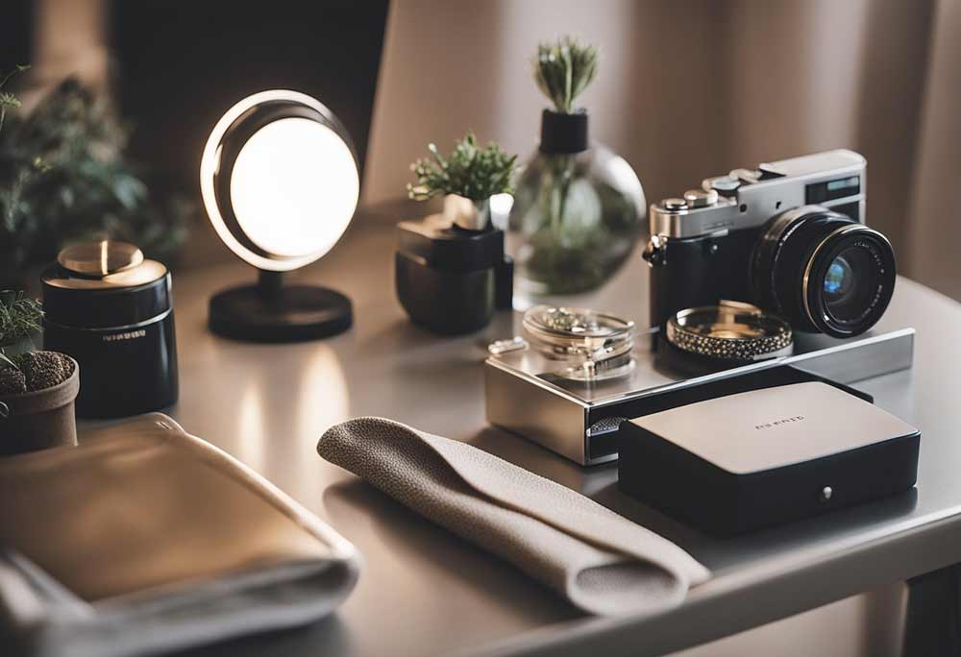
Which of the round illuminated mirror lamp or the black rectangular box is the shorter distance from the camera?
Answer: The black rectangular box
Depth reading at the surface at <471, 370>?
Answer: 1136 mm
Could you estimate how far the beige folded cloth is from the camera?
Answer: 896 mm
